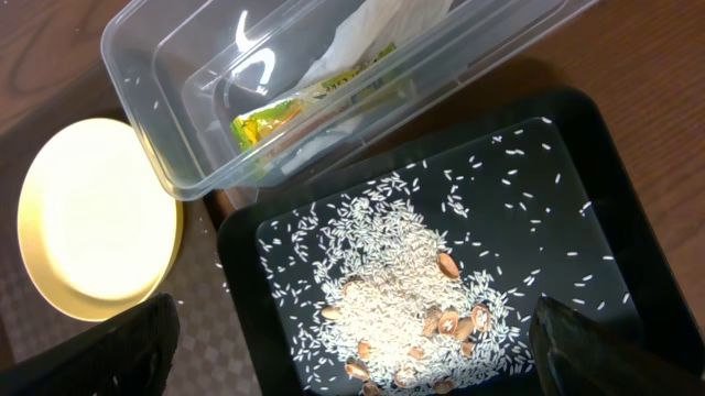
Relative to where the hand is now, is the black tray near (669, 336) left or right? right
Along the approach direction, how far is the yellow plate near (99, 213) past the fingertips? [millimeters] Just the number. 233
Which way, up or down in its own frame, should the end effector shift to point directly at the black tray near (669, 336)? down
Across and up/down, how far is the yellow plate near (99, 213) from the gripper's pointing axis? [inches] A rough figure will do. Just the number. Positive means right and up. [-10, -3]
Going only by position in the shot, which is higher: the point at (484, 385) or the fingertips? the fingertips
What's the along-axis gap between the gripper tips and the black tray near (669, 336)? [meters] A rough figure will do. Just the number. 0.09
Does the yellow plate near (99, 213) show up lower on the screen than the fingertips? no
